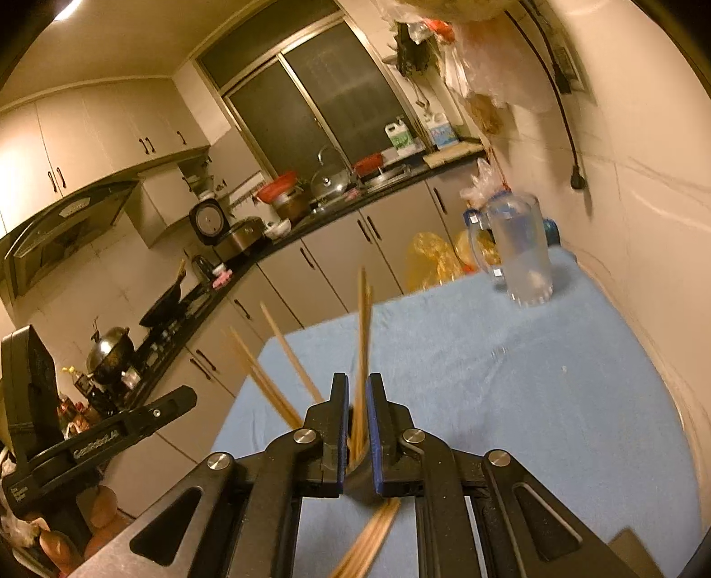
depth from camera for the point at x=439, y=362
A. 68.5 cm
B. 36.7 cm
B. 36.7 cm
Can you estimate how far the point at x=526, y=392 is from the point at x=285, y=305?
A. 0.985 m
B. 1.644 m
B. 1.644 m
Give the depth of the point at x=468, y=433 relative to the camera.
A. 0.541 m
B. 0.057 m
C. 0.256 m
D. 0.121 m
C. 0.256 m
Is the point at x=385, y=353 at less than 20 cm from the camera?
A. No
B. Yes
A. No
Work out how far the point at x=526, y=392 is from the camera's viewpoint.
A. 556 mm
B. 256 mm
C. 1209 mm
B. 256 mm
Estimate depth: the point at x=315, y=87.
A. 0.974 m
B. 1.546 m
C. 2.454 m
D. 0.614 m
B. 1.546 m
